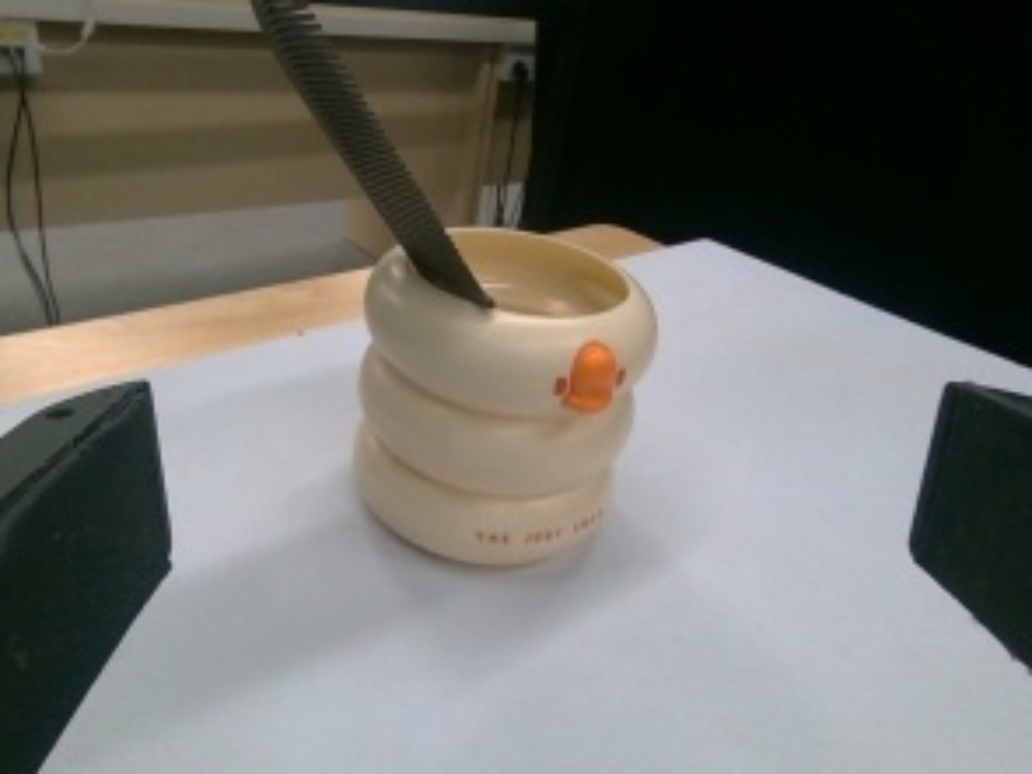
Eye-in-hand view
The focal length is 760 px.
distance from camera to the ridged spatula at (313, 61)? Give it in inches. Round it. about 8 inches
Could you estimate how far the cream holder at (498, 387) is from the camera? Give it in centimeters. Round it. about 23 centimeters
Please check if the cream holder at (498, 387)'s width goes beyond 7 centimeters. yep
